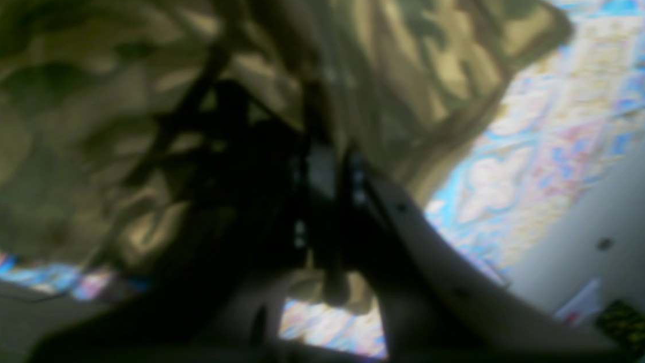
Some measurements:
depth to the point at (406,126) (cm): 19
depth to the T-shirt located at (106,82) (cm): 13
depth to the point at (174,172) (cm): 15
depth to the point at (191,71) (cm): 13
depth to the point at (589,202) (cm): 39
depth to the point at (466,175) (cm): 27
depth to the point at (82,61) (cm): 12
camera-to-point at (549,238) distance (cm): 39
